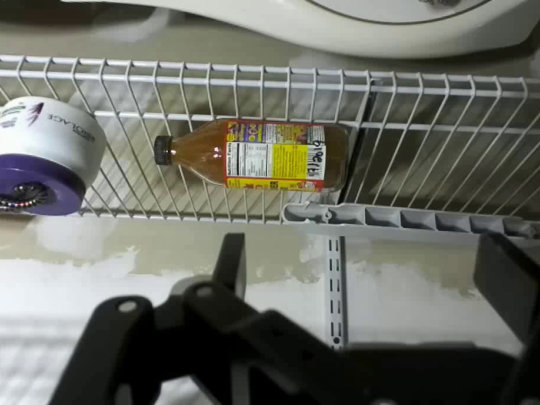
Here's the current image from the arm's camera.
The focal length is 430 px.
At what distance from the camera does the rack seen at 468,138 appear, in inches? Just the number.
18.8
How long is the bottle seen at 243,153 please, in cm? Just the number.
18.9
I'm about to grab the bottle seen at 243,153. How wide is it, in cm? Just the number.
6.5
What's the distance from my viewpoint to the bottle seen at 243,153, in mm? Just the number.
410
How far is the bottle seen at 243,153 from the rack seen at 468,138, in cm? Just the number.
25.2
